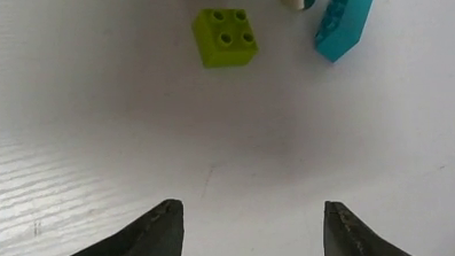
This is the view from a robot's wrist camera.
the lime brick @ x=224, y=35 vs the small teal brick @ x=348, y=7, which is further away Answer: The small teal brick.
How wide should I open the fingers to get around the lime brick @ x=224, y=35? Answer: ~1.5 inches.
